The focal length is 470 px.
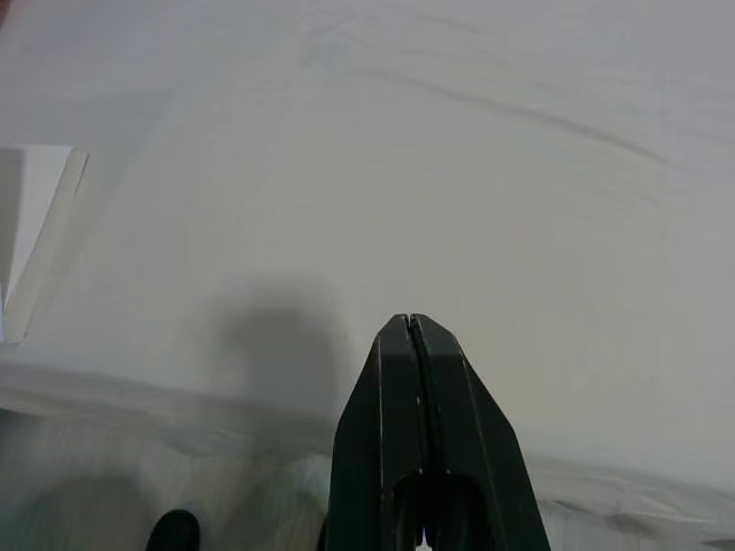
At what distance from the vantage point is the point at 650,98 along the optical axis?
31.2 cm

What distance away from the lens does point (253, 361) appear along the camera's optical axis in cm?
28.3

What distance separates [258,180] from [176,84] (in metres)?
0.121

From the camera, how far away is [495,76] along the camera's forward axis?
330mm

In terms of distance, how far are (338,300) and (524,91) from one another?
19.4 cm

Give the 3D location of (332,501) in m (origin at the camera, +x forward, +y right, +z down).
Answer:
(0.064, -0.005, 0.031)

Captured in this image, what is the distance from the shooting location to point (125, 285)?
307 millimetres

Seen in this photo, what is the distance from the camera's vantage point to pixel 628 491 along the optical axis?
0.771ft

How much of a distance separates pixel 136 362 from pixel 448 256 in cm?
20.8

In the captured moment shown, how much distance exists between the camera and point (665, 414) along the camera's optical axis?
0.792 ft

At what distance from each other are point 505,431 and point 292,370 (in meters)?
0.218

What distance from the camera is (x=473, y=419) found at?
0.072 metres

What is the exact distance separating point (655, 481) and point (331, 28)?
366 millimetres

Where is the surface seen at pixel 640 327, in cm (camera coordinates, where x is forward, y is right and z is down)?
(25.7, 14.9, 3.1)

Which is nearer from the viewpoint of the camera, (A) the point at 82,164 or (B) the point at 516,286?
(B) the point at 516,286

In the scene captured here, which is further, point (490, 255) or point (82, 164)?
point (82, 164)

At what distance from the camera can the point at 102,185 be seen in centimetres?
33.7

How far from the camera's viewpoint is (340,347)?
273 mm

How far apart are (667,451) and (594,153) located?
179mm

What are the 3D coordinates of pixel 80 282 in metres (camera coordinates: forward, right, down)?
(0.312, -0.192, 0.007)
